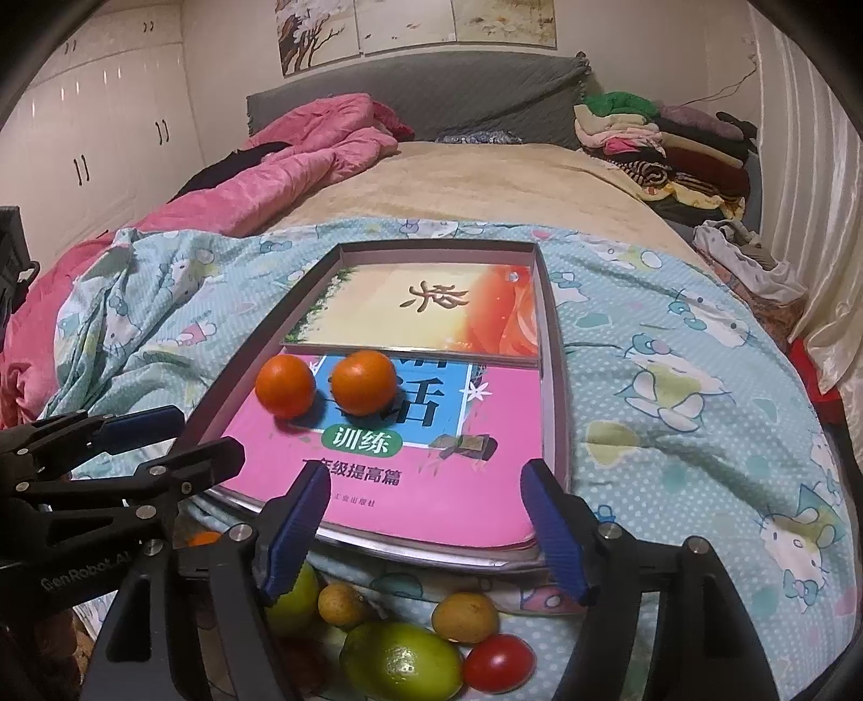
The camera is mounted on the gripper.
The span of the orange located at (364, 383) from edge to edge is 0.041 m.
A straight line from the orange located at (364, 383) to the green fruit located at (391, 660) would be 0.145 m long.
Of the orange located at (364, 383) and the green fruit located at (391, 660), the camera is closer to the green fruit.
